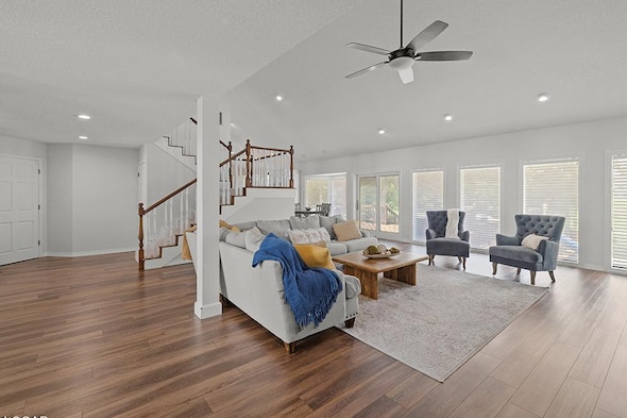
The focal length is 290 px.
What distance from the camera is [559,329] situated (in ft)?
9.79

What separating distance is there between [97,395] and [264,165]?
17.3 ft

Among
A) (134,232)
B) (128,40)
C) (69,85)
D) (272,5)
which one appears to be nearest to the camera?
(272,5)

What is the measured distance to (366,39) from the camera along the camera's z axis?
13.5 feet

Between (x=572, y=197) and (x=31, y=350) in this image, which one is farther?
(x=572, y=197)

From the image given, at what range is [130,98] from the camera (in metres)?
3.47

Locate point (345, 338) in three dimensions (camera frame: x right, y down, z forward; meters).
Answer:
(0.31, 1.25, 2.77)

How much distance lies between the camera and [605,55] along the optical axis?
151 inches

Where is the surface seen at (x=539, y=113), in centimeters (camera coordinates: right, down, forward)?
(410, -174, 542)

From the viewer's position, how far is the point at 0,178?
213 inches

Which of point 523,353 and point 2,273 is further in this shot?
point 2,273

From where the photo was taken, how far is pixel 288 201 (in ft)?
21.9

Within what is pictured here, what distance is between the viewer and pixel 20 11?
1838 mm

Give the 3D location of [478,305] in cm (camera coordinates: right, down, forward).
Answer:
(202, 119, 358)

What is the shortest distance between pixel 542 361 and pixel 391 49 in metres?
4.02

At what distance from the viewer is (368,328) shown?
2970 mm

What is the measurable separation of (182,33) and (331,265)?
7.63ft

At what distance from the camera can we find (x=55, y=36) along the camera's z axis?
213cm

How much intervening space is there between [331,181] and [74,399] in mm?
9510

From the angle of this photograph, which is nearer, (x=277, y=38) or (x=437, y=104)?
(x=277, y=38)

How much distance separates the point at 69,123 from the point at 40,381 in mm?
4240

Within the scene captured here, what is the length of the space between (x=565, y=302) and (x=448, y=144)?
468cm

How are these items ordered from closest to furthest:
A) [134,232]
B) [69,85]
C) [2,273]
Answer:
1. [69,85]
2. [2,273]
3. [134,232]
